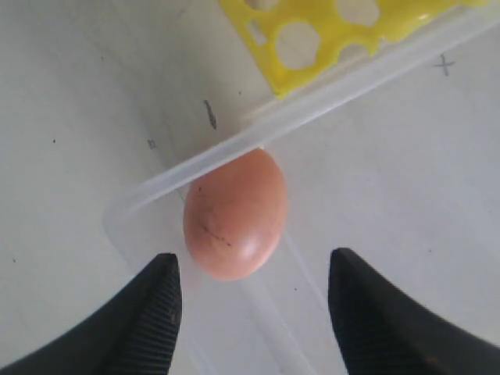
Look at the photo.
**Question:** left or right of the gripper, the box at [210, 160]? Return JSON.
**Answer:** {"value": "left"}

**Question:** Moving forward 200 mm along where it's aimed, does the hand stay short of the box at [210, 160]? Return JSON.
**Answer:** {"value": false}

**Question:** Up or down in the image to point at the tray at [274, 70]? Return JSON.
**Answer:** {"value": "up"}

**Question:** Would the tray at [274, 70] remain out ahead of the end effector after it moves 30 mm forward? Return JSON.
**Answer:** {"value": true}

**Question:** Determine the left-right offset of the tray at [274, 70] from the fingertips. Give it in mm. Return JSON. Use signs: + is right.
**Answer:** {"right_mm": 8}

**Question:** The box at [210, 160] relative to the end effector axis, up/down, as seen from the wrist camera in mm? Return JSON. Use signs: + is up.
**Answer:** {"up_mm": 15}

